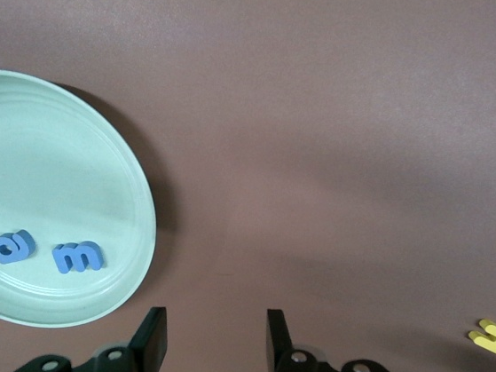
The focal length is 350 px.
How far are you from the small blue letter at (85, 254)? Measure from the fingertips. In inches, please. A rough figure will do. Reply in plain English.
The gap between the jaw tips and the small blue letter at (85, 254) is about 6 inches.
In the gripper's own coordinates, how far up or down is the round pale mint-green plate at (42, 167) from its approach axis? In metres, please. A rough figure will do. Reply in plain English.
The TCP, moving up or down in gripper coordinates to center on the round pale mint-green plate at (42, 167), needs to go 0.08 metres up.
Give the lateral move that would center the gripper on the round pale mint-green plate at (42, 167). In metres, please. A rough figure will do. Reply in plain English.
The lateral shift required before the jaws line up with the round pale mint-green plate at (42, 167) is 0.14 metres to the left.
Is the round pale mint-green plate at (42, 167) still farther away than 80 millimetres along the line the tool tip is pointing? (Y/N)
Y
